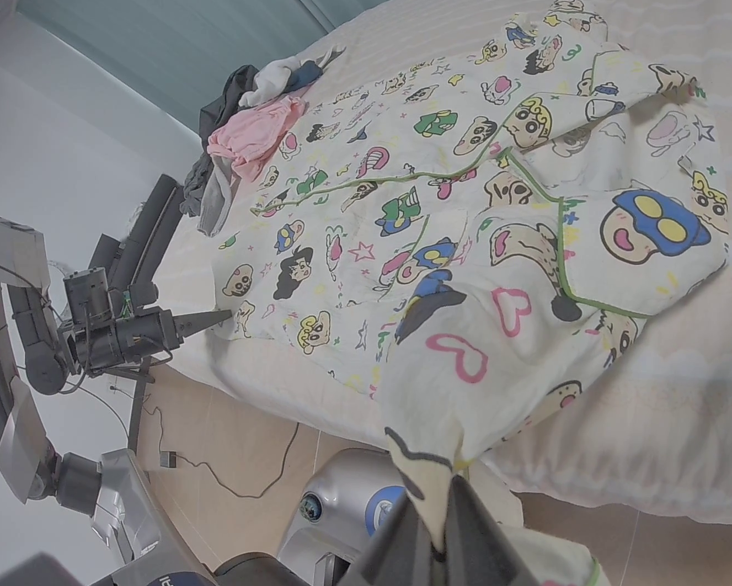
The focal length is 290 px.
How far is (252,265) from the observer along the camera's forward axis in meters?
0.406

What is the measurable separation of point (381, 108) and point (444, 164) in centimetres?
19.8

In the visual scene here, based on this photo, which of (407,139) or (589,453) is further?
(407,139)

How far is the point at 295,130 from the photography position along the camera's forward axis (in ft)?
1.542

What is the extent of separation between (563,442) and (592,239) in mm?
112

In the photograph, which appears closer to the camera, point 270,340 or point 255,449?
point 270,340

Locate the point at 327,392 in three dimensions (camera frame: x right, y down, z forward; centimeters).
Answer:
(-3.6, 8.6, 24.6)

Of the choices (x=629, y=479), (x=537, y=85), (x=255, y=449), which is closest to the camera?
(x=629, y=479)

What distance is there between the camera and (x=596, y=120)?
0.153 m

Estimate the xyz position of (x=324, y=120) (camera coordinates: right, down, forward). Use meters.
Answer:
(-0.082, -0.300, 0.473)

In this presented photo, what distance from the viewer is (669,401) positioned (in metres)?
0.087

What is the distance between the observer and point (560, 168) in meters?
0.163

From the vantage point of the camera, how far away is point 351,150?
0.359 m

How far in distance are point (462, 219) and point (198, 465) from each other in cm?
154.5

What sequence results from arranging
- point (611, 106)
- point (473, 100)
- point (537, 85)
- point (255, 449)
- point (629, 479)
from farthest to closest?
point (255, 449), point (473, 100), point (537, 85), point (611, 106), point (629, 479)

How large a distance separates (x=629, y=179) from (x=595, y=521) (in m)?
0.595

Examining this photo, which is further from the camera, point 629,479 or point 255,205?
point 255,205

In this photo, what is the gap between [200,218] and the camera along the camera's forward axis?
615 millimetres

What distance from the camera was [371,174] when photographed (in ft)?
0.998

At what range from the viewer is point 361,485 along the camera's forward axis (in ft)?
1.194

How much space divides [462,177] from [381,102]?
248mm

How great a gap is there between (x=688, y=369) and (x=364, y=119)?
0.441 m

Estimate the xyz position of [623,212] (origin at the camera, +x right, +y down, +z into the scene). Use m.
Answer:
(0.120, -0.044, 0.101)
